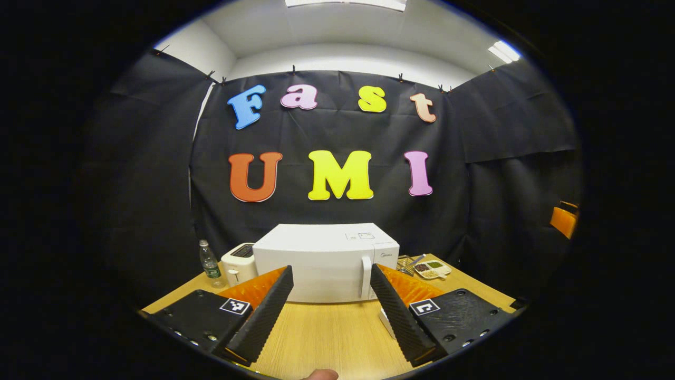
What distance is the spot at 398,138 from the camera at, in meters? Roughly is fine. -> About 0.87 meters.
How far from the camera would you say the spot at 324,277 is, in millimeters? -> I'd say 390 millimeters.
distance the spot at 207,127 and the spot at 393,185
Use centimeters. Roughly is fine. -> Looks like 116 centimeters.
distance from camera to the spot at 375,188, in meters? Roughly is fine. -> 0.86 meters.
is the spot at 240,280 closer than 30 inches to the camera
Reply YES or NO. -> YES
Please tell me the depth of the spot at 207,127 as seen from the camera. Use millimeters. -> 728 millimeters, roughly.
